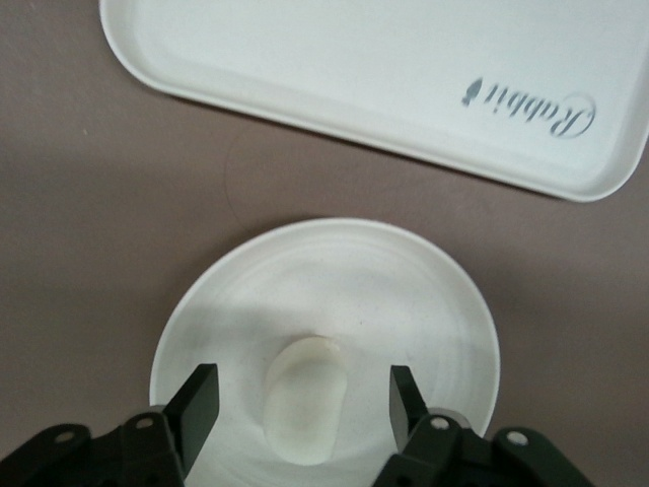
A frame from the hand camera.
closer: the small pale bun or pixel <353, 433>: the small pale bun
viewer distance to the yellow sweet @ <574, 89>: not in view
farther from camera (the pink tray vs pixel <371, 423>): not in this picture
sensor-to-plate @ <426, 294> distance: 8.8 inches
